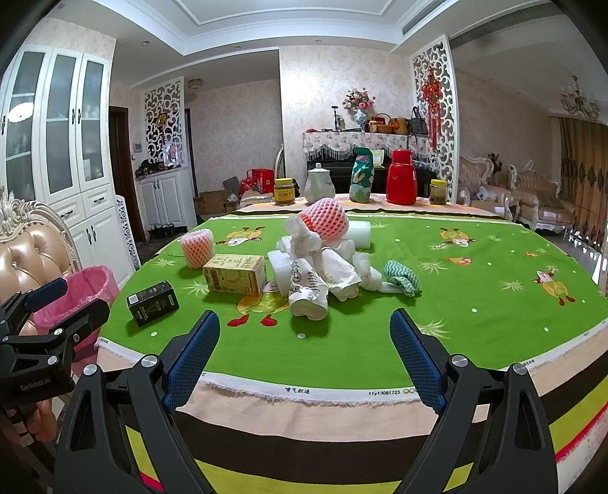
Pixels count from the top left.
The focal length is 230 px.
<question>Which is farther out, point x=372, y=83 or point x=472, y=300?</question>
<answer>point x=372, y=83</answer>
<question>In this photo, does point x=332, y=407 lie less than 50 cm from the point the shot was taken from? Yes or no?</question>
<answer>yes</answer>
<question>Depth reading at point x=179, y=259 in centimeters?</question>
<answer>51.9</answer>
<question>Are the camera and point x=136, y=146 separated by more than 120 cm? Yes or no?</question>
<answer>yes</answer>
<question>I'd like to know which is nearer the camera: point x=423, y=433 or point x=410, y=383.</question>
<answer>point x=423, y=433</answer>
